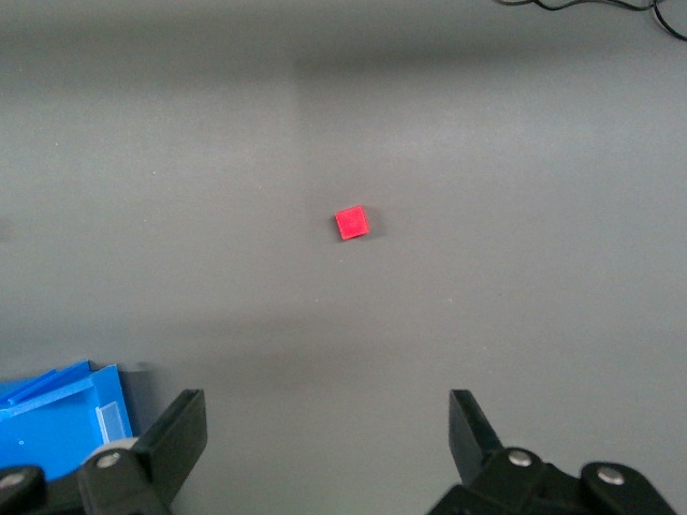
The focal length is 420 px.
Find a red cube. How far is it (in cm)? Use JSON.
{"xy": [352, 222], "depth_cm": 57.8}
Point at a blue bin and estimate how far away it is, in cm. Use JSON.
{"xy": [54, 414], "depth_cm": 58.5}
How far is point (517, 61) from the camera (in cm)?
54.1
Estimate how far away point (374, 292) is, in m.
0.60
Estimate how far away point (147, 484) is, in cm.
9.2
